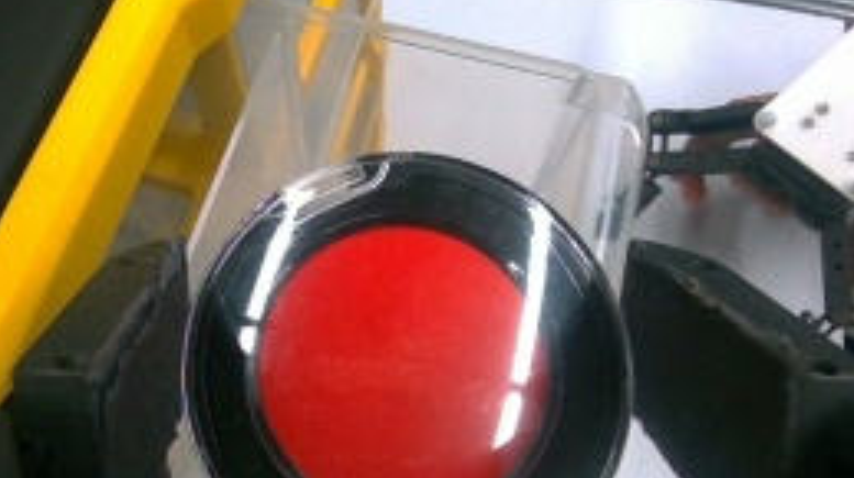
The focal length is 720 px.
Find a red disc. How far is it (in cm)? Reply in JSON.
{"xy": [403, 380], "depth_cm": 8.3}
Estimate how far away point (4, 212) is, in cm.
11.0
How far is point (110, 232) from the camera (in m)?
0.124
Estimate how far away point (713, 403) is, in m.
0.078
